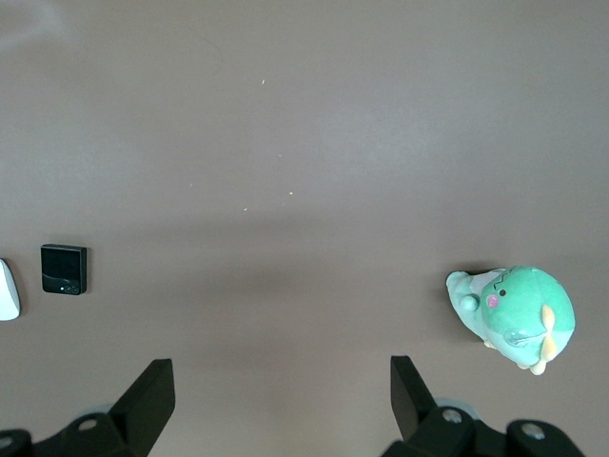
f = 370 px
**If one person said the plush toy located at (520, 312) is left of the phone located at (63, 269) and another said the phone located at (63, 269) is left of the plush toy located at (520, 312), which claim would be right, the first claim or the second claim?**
the second claim

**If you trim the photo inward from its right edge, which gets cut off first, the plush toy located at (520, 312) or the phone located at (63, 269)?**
the plush toy

